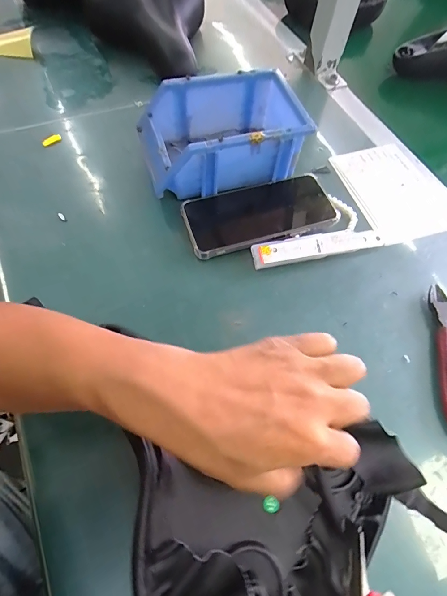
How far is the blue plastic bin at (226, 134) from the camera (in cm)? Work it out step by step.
Edge pixels: (137, 129), (315, 129)
Actual span ≈ 21.2 cm
Span in the image = 315 − 137 = 178 px
Focal length ≈ 340 px
Distance = focal length × actual span ÷ span in the image = 340 × 21.2 ÷ 178 = 40.5 cm
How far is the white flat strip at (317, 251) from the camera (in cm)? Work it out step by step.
Edge pixels: (252, 258), (380, 235)
Actual span ≈ 14.1 cm
Span in the image = √((380 − 252)² + (258 − 235)²) = 130 px
Distance = focal length × actual span ÷ span in the image = 340 × 14.1 ÷ 130 = 36.9 cm
